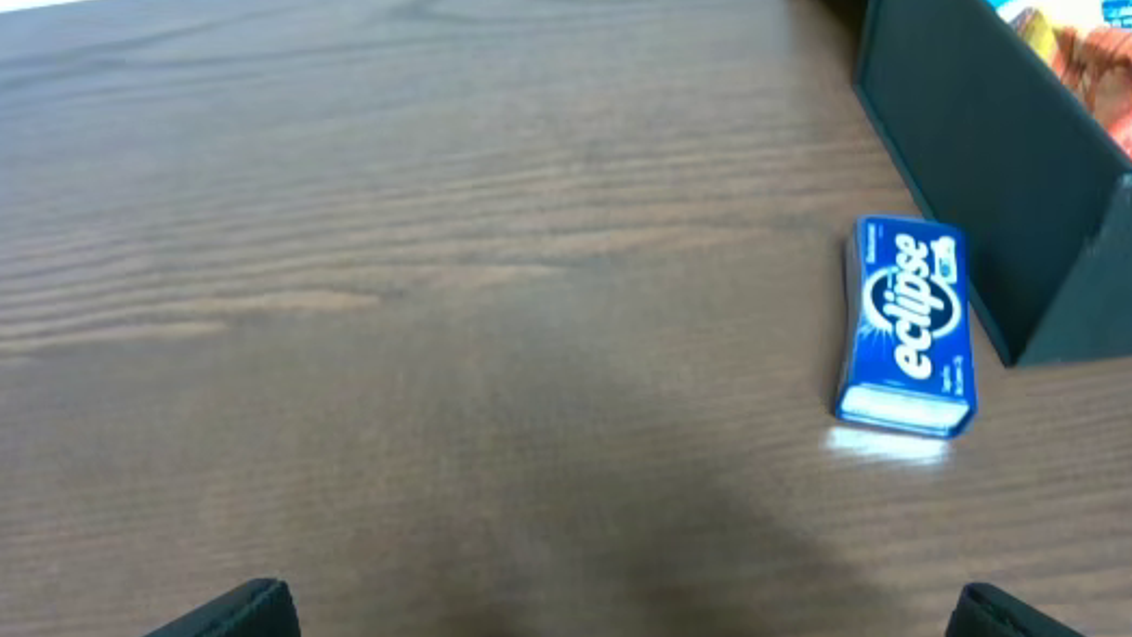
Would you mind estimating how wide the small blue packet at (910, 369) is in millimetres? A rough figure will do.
~37 millimetres
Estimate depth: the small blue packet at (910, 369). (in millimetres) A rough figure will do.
~212 millimetres
